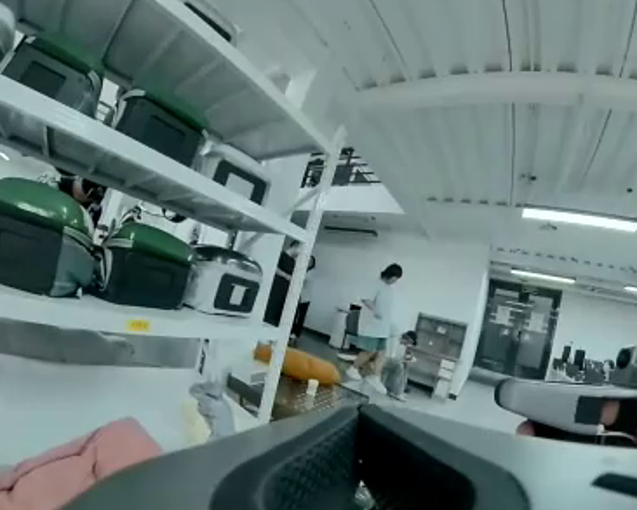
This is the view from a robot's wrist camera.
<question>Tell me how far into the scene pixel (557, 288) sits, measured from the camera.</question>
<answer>4.28 m</answer>
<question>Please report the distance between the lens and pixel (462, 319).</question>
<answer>3.87 m</answer>
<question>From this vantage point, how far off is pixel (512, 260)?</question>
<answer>4.11 m</answer>
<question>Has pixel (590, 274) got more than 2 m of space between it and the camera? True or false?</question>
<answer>True</answer>
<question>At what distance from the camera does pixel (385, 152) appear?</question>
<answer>2.58 m</answer>
